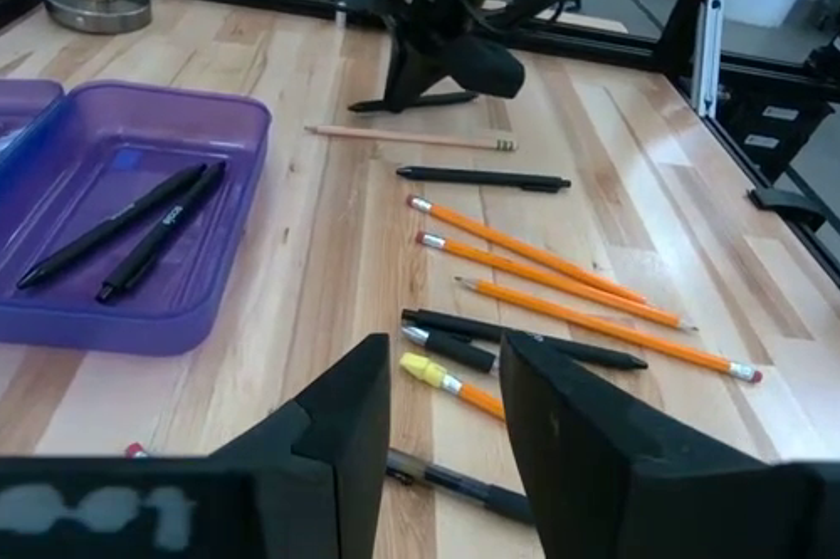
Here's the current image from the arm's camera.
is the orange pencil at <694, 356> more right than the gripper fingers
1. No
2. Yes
2. Yes
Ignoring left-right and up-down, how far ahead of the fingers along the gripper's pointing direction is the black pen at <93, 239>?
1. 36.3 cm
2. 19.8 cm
2. 19.8 cm
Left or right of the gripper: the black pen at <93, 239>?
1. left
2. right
1. left
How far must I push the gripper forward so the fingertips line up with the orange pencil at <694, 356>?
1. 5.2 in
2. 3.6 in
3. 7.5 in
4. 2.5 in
3. 7.5 in
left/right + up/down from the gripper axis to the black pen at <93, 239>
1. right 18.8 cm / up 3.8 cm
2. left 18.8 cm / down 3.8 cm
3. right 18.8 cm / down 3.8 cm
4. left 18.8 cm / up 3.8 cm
2. left 18.8 cm / down 3.8 cm
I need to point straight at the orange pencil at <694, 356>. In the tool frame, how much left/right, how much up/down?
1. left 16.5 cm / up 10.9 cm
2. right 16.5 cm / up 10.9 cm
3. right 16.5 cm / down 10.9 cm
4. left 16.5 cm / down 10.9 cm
3. right 16.5 cm / down 10.9 cm
